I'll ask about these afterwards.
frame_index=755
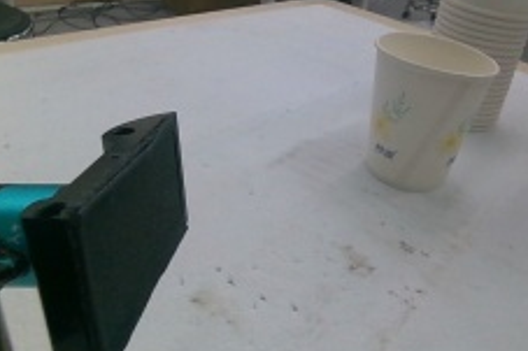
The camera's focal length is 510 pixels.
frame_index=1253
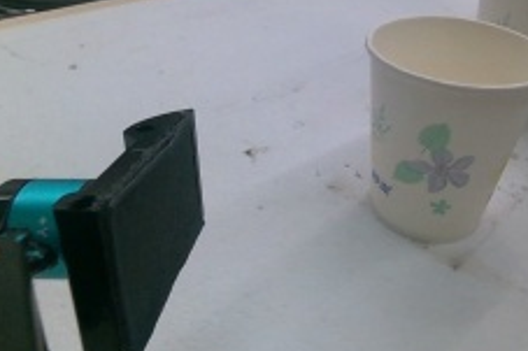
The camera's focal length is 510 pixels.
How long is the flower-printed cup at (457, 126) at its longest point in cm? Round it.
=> 10
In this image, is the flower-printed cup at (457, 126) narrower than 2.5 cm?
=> no
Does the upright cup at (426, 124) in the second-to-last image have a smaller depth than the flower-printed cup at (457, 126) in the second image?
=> no
